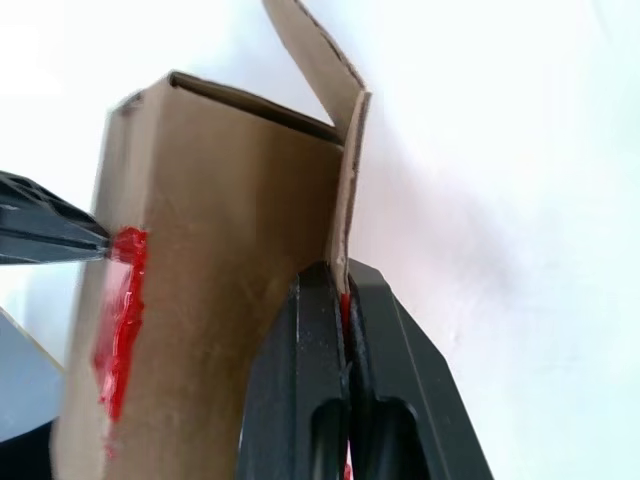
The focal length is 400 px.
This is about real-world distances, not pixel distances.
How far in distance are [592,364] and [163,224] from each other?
13.8 centimetres

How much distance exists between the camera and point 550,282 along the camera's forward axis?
132mm

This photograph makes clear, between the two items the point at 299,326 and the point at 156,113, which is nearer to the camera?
the point at 299,326

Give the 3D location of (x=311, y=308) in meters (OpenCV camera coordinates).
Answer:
(0.000, 0.012, 0.068)

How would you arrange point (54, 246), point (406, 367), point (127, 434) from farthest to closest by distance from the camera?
point (54, 246) > point (127, 434) > point (406, 367)

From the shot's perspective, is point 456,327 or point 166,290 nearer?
point 166,290

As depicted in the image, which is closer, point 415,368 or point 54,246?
point 415,368

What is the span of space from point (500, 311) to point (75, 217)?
150mm

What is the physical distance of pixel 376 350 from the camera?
6.3cm

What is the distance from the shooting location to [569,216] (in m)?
0.130

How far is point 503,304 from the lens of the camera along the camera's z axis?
0.455 feet

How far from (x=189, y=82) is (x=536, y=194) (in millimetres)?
117

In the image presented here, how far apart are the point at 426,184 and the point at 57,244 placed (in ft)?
0.423

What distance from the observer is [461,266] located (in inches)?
5.73

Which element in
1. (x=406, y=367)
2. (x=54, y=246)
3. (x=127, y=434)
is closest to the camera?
(x=406, y=367)

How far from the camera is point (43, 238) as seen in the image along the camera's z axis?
0.399 ft

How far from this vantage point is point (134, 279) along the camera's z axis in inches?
3.66

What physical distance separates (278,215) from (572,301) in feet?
0.336

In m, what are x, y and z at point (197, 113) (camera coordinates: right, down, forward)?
(-0.029, -0.032, 0.100)

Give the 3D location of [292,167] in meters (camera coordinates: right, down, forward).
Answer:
(-0.005, -0.019, 0.103)

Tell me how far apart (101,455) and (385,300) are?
0.245ft

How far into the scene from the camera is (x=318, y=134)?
11.1cm

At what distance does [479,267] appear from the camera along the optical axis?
0.143 m
